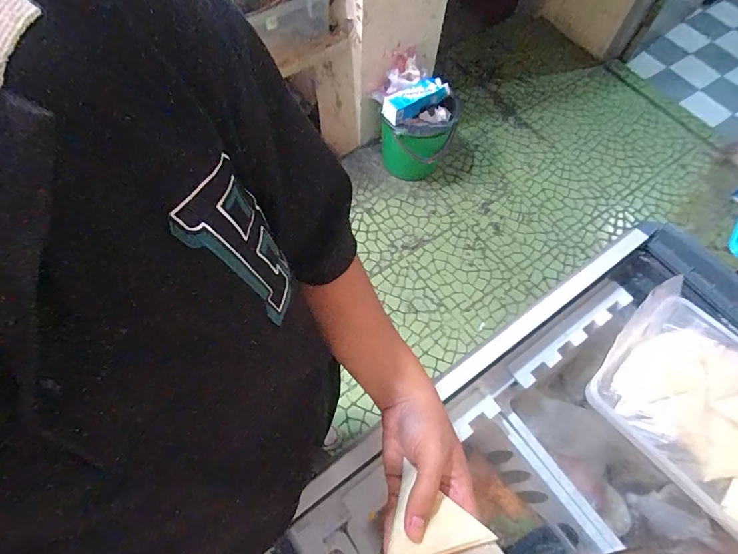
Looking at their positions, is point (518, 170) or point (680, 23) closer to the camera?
point (518, 170)

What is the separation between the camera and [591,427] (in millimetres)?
670

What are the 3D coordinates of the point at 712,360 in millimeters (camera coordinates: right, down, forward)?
(457, 111, 538)

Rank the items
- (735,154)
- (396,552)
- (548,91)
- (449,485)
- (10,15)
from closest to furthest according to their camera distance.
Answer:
(10,15), (396,552), (449,485), (735,154), (548,91)

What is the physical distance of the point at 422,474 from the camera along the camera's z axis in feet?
1.057

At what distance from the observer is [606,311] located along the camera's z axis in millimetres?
636

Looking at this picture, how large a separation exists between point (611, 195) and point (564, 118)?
1.412ft

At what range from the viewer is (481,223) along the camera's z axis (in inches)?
63.11

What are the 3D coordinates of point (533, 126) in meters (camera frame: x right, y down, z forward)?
(0.743, -0.679, 1.827)

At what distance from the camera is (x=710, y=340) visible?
1.809ft

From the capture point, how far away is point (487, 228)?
159.1 cm

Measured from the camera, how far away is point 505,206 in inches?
64.19

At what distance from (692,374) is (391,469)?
1.412 ft

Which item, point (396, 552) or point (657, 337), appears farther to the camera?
point (657, 337)

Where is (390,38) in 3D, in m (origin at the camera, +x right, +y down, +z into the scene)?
(0.075, -0.829, 1.402)

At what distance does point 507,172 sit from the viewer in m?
1.697

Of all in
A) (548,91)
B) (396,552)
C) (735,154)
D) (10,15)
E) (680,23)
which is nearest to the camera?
(10,15)

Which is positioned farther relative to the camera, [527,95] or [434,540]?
[527,95]

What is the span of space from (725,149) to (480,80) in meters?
1.043

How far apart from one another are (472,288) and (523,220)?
1.232ft

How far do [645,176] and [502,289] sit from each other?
805 millimetres

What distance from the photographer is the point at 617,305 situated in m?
0.645

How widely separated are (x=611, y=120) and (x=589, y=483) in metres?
1.666
